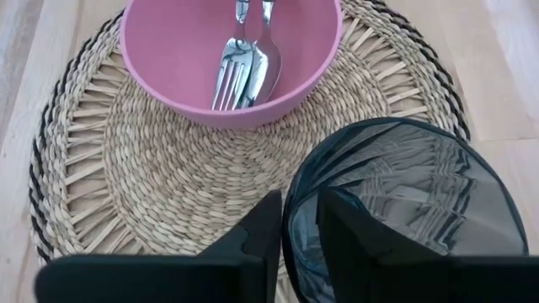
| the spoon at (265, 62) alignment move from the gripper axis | left 15 millimeters, then up 47 millimeters |
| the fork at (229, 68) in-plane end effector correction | left 46 millimeters, then up 42 millimeters |
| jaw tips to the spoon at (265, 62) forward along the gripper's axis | 139 millimeters |
